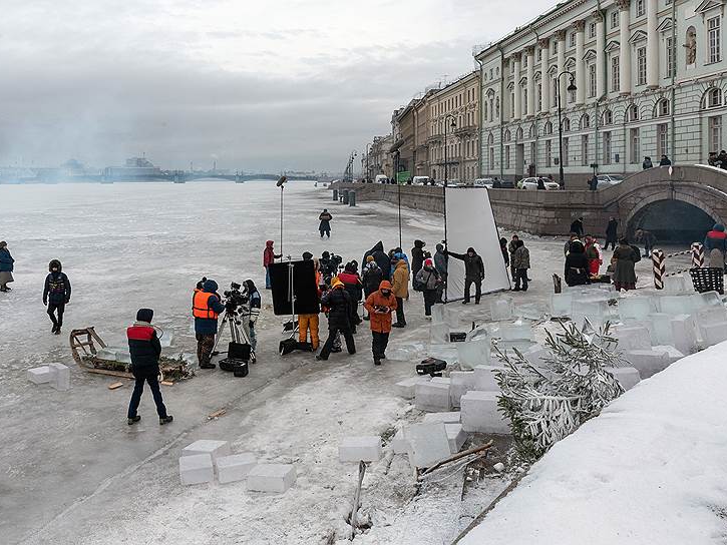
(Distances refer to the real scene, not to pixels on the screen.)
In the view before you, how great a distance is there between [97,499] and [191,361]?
4876mm

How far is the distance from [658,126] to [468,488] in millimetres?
39458

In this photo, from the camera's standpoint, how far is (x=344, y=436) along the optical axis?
830 cm

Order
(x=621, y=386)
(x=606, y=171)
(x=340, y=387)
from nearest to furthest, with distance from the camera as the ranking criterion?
(x=621, y=386) < (x=340, y=387) < (x=606, y=171)

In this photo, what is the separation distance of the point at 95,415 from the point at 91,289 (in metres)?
11.9

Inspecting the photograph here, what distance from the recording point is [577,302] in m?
11.9

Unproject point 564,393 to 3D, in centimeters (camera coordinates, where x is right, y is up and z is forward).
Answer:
(165, -99, 624)

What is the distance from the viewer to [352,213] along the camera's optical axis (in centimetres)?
6522

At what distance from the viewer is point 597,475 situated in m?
4.13

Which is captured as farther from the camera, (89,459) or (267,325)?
(267,325)

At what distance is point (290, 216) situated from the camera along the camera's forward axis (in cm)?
5907

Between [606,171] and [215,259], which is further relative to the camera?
[606,171]

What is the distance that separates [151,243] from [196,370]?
24.5m

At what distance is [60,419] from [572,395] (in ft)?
21.3

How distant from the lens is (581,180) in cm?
4747

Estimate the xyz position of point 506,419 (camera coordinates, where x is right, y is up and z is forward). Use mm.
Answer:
(1367, -1400, 7246)

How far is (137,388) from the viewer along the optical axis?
9.10 metres

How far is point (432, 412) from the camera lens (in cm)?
877

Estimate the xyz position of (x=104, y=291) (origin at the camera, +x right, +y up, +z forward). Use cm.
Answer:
(-682, -49, 2029)

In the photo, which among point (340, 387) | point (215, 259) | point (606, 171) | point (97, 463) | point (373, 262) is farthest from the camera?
point (606, 171)

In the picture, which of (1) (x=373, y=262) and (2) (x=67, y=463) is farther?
(1) (x=373, y=262)

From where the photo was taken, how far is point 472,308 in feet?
54.1

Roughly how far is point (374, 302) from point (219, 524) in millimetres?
5525
